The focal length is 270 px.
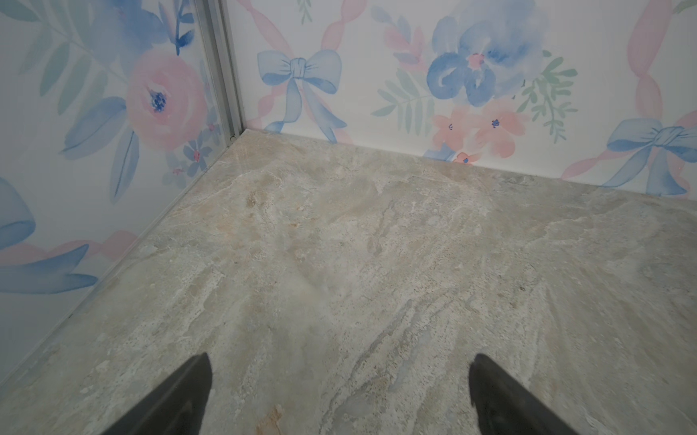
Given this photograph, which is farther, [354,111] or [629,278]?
[354,111]

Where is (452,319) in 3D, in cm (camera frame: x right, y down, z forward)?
(9.9, 9.1, 26.2)

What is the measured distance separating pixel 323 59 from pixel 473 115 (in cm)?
25.3

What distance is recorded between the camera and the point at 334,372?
0.222 metres

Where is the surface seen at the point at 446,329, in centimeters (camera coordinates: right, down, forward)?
(9.0, 9.7, 25.5)

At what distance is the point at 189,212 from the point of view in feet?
1.096

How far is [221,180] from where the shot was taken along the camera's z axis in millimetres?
380

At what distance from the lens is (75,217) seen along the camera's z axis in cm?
26.7

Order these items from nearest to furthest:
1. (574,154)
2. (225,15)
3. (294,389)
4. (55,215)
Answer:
(294,389) < (55,215) < (225,15) < (574,154)

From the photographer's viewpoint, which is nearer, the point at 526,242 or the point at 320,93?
the point at 526,242

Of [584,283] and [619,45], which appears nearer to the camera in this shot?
[584,283]

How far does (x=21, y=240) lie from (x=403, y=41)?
475mm

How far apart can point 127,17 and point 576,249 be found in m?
0.574

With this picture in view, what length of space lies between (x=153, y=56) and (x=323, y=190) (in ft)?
0.865

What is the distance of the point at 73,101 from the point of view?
24.7 centimetres

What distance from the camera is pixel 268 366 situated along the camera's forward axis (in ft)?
0.725

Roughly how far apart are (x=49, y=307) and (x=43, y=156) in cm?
13.6

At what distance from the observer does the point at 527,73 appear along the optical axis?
1.281 ft

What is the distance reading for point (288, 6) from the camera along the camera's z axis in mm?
383

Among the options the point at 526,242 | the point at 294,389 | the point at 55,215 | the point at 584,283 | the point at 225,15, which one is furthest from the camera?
the point at 225,15

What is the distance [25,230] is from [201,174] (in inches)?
9.57

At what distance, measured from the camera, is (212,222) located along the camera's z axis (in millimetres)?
325

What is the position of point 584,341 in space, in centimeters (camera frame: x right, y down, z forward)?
(21.6, 10.6, 25.6)
